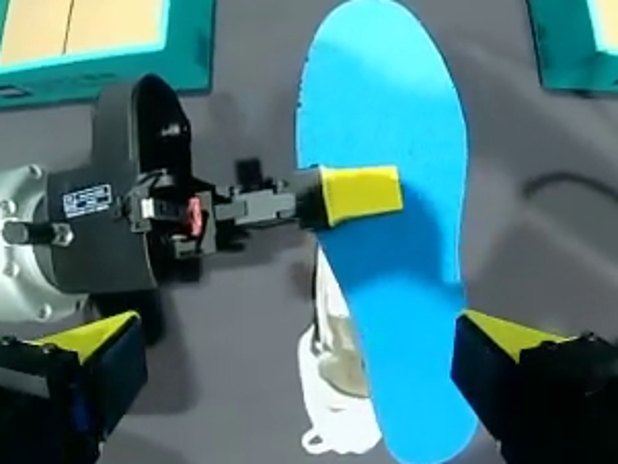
The distance between the camera and the shoe at (331, 401) comes out to 43.1 centimetres.
The distance of point (573, 257) from the shoe at (331, 401) is about 32.6 centimetres.
Along the camera's viewing axis, the insole at (389, 103) is 21.1 centimetres out.
Given point (130, 15) and point (194, 200), the farther one from the lens is point (130, 15).
By my estimate, point (573, 257) is 45.7 centimetres from the camera.
Point (571, 5) sits 33.4 centimetres from the camera.
The distance separating point (130, 15) and the insole at (389, 103) is roughly 43.9 centimetres.
As the crow flies, point (325, 7) to point (571, 5) is 28.3 centimetres.
